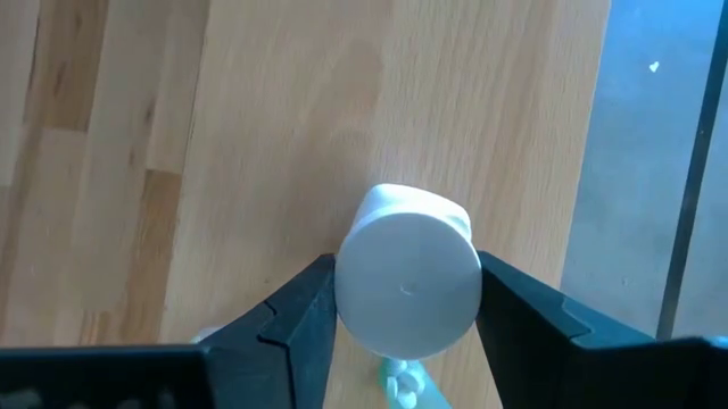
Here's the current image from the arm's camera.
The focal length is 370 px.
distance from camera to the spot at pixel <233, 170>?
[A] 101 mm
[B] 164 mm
[B] 164 mm
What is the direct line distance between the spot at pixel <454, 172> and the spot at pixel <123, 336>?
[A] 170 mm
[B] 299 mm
[B] 299 mm
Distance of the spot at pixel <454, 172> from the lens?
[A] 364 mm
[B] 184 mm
[B] 184 mm
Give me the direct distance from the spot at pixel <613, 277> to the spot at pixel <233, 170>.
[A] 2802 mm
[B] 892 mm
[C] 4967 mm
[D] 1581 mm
[D] 1581 mm
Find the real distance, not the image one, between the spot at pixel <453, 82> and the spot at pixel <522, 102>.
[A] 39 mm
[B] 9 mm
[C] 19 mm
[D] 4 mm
[A] 39 mm
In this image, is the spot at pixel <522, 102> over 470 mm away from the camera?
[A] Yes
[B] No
[B] No
